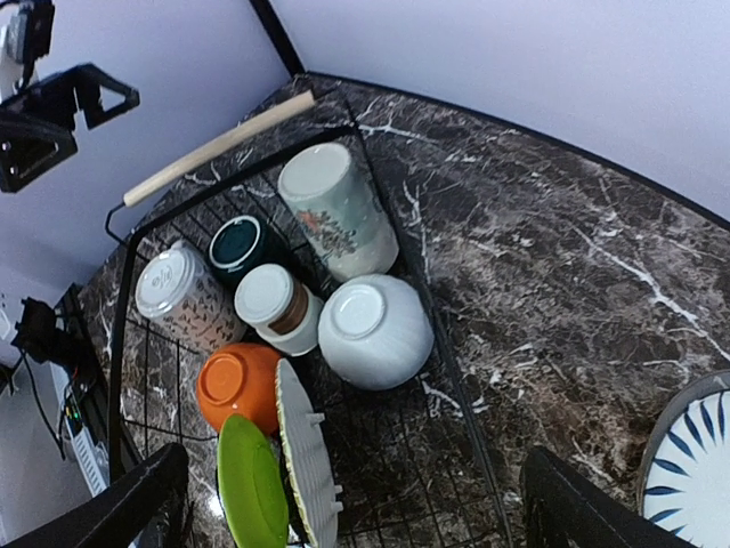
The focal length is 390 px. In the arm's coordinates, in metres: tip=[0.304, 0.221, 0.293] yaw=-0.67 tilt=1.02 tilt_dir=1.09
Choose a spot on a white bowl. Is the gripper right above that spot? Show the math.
White bowl: pixel (376, 333)
Spot straight below the gripper: (449, 481)
Error right in the picture: about -0.044 m
Error up in the picture: about 0.127 m
Picture right, in the arm's axes = (cos(yaw), sin(yaw)) = (cos(-0.67), sin(-0.67)) = (0.784, -0.621)
Picture up, in the arm's axes = (-sin(yaw), cos(yaw)) = (0.621, 0.784)
Move = error right * picture right + error up * picture up = -0.044 * (0.784, -0.621) + 0.127 * (0.621, 0.784) = (0.044, 0.127) m
Target = tip + move = (0.304, 0.221) + (0.044, 0.127) = (0.348, 0.348) m
Length of the move = sqrt(0.044^2 + 0.127^2) = 0.134 m
Lined up (within 0.02 m)? 0.134 >= 0.02, so no
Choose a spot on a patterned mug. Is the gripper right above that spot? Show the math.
Patterned mug: pixel (178, 296)
Spot straight below the gripper: (449, 481)
Error right in the picture: about -0.235 m
Error up in the picture: about 0.169 m
Picture right, in the arm's axes = (cos(yaw), sin(yaw)) = (cos(-0.67), sin(-0.67)) = (0.784, -0.621)
Picture up, in the arm's axes = (-sin(yaw), cos(yaw)) = (0.621, 0.784)
Move = error right * picture right + error up * picture up = -0.235 * (0.784, -0.621) + 0.169 * (0.621, 0.784) = (-0.079, 0.278) m
Target = tip + move = (0.304, 0.221) + (-0.079, 0.278) = (0.225, 0.499) m
Length of the move = sqrt((-0.079)^2 + 0.278^2) = 0.289 m
Lined up (within 0.02 m)? 0.289 >= 0.02, so no
